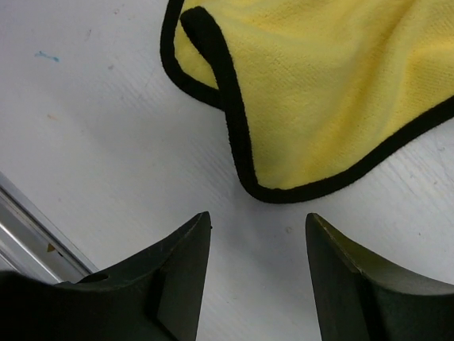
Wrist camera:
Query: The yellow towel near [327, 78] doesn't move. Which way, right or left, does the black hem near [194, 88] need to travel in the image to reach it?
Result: right
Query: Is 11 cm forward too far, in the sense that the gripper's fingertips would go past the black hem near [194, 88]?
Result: yes
